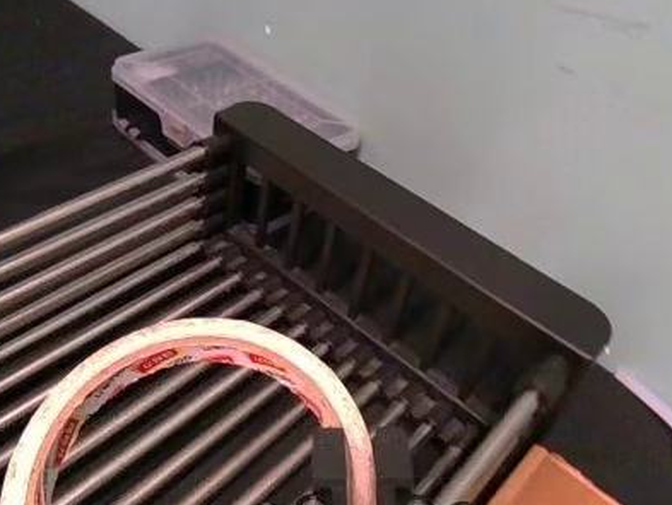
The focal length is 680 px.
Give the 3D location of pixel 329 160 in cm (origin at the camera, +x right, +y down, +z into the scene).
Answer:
(-0.3, -4.5, 32.6)

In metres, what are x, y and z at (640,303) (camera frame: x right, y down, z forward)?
(0.155, 0.026, 0.342)

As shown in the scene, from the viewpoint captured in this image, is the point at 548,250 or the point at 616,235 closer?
the point at 616,235

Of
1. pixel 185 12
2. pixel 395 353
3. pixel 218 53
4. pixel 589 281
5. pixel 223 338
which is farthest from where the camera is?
pixel 185 12

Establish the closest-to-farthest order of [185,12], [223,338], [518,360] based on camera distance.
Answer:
[223,338] < [518,360] < [185,12]

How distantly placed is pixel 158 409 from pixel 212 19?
1.030 ft

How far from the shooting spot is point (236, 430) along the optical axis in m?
0.298

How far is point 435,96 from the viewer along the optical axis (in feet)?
1.254

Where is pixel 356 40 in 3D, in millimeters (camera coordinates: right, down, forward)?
(12, -129, 407)

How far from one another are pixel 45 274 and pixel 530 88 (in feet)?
0.817

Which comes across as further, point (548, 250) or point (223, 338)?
point (548, 250)

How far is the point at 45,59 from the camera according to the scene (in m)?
0.535

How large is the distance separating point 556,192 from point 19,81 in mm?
398

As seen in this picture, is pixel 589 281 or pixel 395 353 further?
pixel 589 281

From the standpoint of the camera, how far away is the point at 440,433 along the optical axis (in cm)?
31.0

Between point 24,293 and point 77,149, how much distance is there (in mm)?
183

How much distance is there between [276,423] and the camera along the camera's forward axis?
298 millimetres

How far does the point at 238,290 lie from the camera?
0.364 meters

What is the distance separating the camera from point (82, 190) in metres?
0.417

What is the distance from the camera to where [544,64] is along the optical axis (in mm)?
327

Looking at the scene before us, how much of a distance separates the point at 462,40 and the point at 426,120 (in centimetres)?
5.4

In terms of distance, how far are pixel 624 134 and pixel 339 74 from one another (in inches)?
7.34

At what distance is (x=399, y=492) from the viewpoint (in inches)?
6.34
